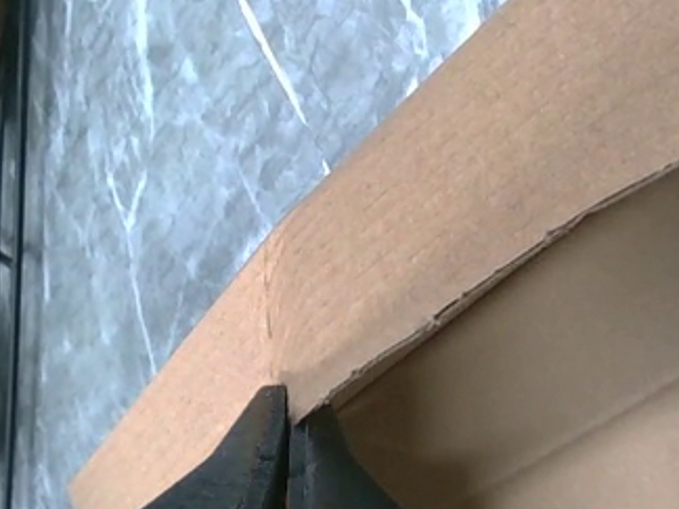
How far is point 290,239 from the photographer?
0.159 metres

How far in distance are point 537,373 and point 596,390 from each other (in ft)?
0.053

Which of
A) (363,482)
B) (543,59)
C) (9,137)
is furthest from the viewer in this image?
(9,137)

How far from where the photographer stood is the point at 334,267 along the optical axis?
14.7 cm

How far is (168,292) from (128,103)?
0.262 ft

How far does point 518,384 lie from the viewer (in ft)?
0.738

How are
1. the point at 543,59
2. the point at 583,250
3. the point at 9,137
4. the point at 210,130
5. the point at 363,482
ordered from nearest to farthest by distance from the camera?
the point at 363,482 → the point at 543,59 → the point at 583,250 → the point at 210,130 → the point at 9,137

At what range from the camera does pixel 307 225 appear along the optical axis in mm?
156

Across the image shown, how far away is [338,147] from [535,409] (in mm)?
104

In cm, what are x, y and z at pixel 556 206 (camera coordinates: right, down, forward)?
(3.1, -0.7, 11.9)

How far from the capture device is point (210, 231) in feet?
1.037

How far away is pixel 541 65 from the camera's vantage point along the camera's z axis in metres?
0.127

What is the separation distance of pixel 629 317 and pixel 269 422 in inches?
4.56

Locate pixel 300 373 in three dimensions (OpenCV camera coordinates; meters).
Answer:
(-0.007, 0.021, 0.145)

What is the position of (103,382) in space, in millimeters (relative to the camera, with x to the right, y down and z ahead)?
(-110, 59, 378)

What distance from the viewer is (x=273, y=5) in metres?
0.283

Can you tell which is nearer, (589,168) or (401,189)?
(589,168)

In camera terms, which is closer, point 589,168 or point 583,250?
point 589,168

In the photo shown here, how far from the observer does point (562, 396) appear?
219 millimetres

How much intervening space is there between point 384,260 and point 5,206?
336 mm

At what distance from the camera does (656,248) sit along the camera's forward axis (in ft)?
0.647

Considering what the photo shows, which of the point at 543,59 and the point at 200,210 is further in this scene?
the point at 200,210

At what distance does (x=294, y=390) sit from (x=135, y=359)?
0.754ft
